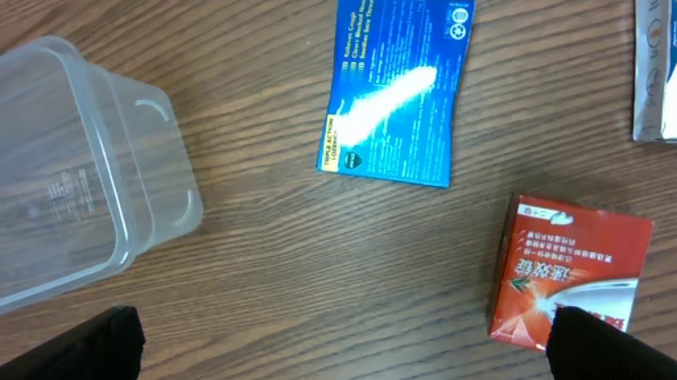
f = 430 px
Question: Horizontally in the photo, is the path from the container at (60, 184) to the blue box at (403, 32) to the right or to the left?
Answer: right

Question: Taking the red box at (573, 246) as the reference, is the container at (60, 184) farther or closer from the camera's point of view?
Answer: farther

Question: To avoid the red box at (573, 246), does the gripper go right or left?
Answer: left

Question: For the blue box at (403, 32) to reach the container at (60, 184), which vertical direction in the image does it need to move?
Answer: down

